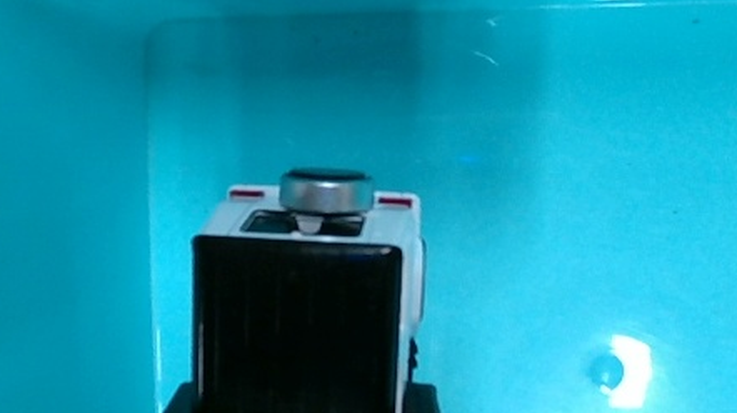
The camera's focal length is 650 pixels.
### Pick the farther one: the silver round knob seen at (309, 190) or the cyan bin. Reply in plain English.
Looks like the cyan bin.

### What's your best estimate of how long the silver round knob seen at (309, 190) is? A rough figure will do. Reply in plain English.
About 21 mm.

